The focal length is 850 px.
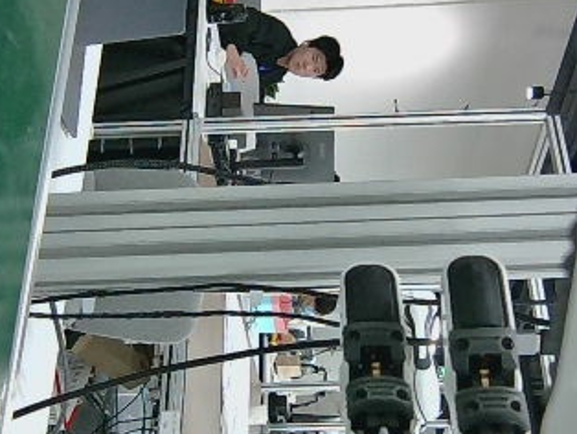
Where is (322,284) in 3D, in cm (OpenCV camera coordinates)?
(2.2, 4.2, 53.7)

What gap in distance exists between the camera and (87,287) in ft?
1.77

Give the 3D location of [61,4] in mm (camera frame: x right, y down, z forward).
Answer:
(-114, -106, 433)

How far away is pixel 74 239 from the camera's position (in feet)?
1.78

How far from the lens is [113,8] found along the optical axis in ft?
4.01

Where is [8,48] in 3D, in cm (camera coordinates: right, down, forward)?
(-11.2, -6.7, 34.6)

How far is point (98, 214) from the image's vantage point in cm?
55.3

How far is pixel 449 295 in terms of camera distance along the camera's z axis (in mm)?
261

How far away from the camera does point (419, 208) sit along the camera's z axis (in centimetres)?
53.5

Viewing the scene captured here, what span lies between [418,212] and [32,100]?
253 millimetres

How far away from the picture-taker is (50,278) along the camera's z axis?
1.772 ft

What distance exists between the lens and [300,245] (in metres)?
0.53

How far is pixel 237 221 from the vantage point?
54.2 centimetres
